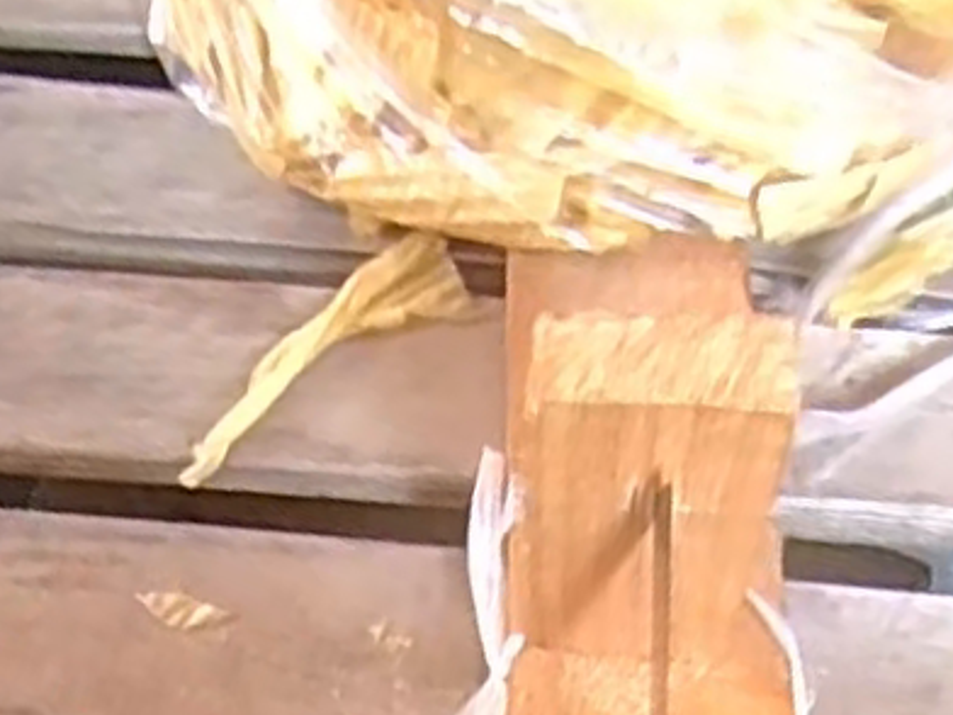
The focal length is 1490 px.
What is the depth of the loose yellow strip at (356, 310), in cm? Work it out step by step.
Endpoints: (177, 476), (467, 289)
Real span ≈ 8.9 cm
Span in the image = sqrt((467 - 177)^2 + (476 - 289)^2) = 345 px
Depth = focal length * real span / span in the image = 1490 * 8.9 / 345 = 38.4 cm
